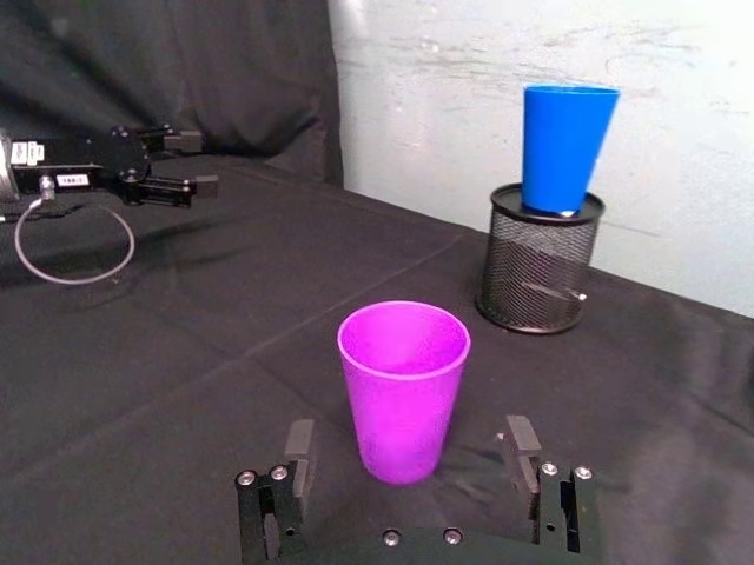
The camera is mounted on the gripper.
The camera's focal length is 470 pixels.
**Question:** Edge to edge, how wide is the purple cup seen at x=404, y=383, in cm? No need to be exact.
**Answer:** About 5 cm across.

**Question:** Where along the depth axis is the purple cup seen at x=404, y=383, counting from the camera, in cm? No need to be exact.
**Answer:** 20 cm.

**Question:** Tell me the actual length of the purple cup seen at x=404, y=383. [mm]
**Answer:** It's about 94 mm long.

